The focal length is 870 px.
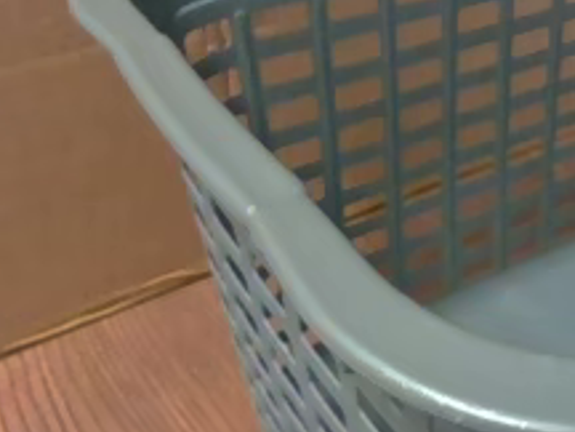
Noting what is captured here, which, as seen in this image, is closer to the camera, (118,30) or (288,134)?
(118,30)

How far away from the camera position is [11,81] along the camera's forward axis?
477mm

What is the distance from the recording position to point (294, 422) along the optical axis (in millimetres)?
347

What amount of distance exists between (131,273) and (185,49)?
0.791ft

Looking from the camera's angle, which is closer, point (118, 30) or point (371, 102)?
point (118, 30)

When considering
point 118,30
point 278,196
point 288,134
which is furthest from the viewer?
point 288,134

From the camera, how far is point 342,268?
180 mm

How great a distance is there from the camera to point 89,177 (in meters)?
0.526

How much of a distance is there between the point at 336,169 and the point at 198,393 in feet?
0.570

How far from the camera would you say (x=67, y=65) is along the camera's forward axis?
1.592 feet

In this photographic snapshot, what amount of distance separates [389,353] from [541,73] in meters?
0.349

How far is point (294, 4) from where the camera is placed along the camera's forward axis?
377mm

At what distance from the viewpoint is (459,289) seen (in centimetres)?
51.5

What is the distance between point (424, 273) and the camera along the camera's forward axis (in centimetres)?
49.7

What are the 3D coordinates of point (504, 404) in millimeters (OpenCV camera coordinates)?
(38, 33, 148)

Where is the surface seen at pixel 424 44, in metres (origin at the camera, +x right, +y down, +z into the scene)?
(0.068, -0.084, 0.417)

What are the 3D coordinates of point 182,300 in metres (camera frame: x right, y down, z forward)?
(-0.066, 0.055, 0.589)

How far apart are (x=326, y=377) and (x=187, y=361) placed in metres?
0.305

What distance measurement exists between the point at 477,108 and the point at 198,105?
0.821 feet

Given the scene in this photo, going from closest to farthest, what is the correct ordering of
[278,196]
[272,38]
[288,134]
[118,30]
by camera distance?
[278,196]
[118,30]
[272,38]
[288,134]

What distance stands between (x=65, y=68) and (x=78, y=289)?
5.77 inches

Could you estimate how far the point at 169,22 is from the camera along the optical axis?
0.344 metres
